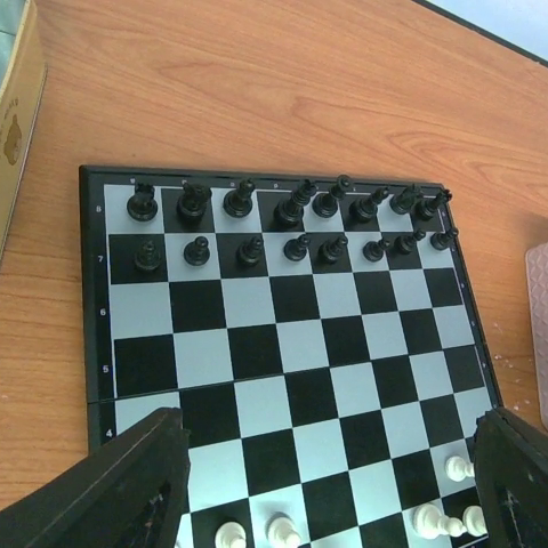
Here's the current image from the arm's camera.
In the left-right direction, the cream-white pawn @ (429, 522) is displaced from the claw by six centimetres to the right.
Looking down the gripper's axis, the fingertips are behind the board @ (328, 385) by sixteen centimetres.
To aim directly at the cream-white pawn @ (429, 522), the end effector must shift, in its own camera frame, down.
